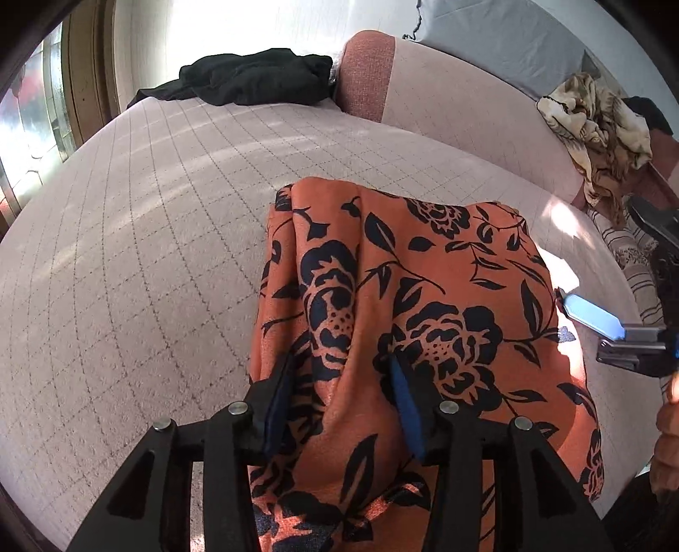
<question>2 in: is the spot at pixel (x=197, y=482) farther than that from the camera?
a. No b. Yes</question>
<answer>b</answer>
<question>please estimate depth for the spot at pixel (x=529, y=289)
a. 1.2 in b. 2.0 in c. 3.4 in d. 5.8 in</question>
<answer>d</answer>
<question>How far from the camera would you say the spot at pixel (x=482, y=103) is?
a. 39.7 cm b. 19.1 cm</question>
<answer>a</answer>
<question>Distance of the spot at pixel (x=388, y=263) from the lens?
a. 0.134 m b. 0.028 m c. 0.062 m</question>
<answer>a</answer>
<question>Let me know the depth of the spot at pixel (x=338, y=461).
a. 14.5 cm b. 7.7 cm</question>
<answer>b</answer>
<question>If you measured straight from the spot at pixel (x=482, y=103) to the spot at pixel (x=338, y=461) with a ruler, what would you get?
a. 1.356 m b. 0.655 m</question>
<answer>b</answer>
